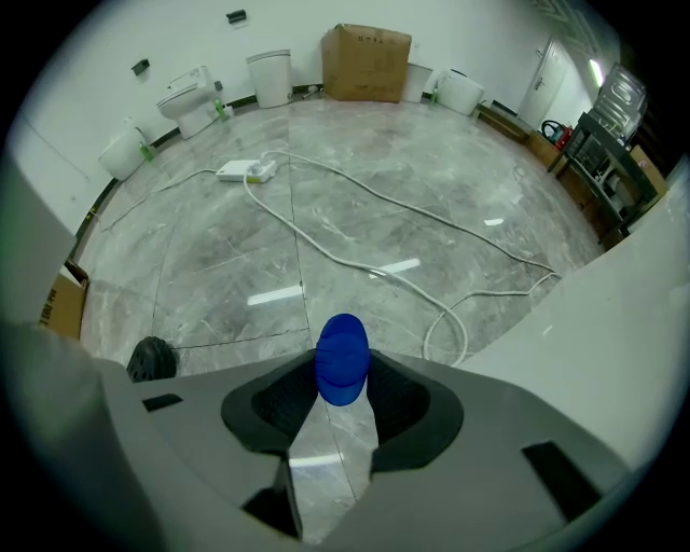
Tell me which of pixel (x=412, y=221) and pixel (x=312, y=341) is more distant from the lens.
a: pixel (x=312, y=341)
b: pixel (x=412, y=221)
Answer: b
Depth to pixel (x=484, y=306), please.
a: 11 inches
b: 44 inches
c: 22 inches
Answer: a
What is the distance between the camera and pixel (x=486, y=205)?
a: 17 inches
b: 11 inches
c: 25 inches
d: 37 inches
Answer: a
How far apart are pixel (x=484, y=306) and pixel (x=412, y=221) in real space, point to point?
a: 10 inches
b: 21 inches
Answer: a
